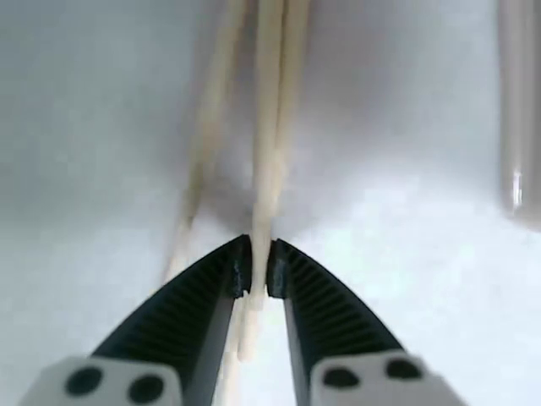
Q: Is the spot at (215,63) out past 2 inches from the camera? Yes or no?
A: yes
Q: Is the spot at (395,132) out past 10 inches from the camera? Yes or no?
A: no
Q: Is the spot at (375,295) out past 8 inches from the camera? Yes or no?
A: no
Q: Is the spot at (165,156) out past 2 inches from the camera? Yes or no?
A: yes
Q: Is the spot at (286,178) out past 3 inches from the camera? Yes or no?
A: yes
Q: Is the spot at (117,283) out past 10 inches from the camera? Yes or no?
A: no
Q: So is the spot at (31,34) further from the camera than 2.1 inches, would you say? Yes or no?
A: yes
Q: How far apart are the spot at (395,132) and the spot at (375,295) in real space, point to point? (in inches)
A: 2.4
